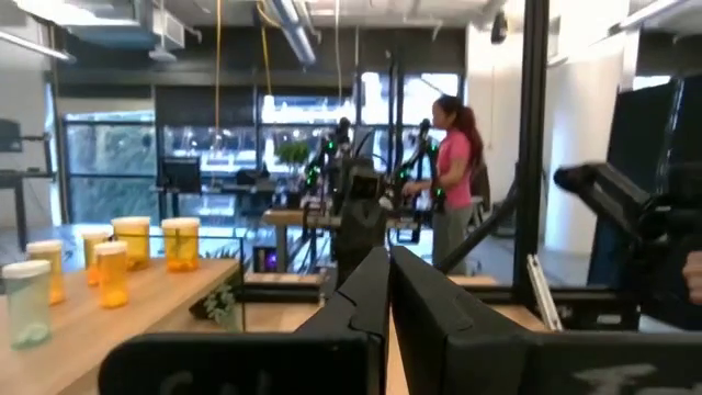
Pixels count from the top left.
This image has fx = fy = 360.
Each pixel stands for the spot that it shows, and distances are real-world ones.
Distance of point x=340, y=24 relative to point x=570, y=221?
3.48 meters.
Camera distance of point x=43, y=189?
3.76 meters.
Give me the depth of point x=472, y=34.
4.14 meters.
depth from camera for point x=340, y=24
4.29 meters.
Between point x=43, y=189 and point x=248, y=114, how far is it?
2.31 meters.
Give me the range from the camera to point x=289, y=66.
4.36 meters.
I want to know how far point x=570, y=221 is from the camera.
3.84 meters.
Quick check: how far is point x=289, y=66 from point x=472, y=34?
2.22 meters.
